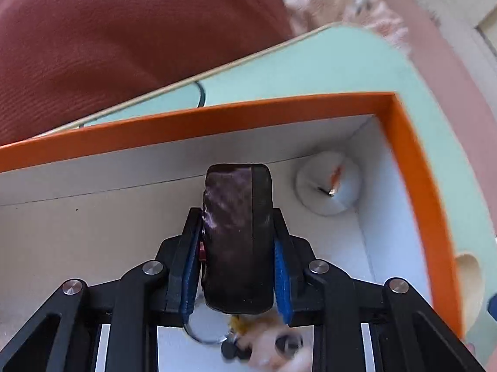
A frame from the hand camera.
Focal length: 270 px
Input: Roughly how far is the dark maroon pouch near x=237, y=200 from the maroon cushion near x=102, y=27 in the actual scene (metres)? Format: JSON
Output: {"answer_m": 0.143}
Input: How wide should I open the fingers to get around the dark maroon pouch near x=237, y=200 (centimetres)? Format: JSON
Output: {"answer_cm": 2.6}
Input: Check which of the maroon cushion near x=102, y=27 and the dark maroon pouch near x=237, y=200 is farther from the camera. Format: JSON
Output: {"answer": "maroon cushion"}
